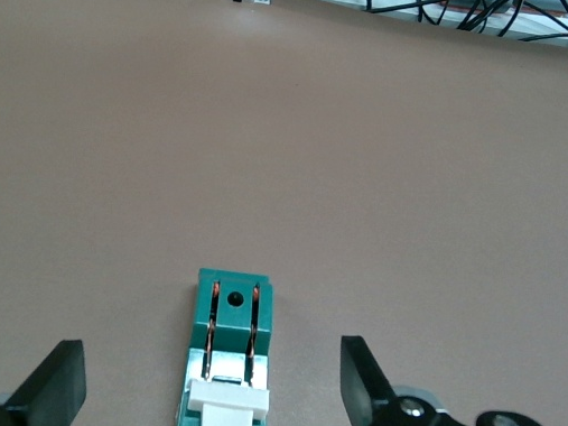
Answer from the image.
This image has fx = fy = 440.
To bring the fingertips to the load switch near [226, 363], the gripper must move 0.2 cm right, 3.4 cm down and 5.3 cm forward.
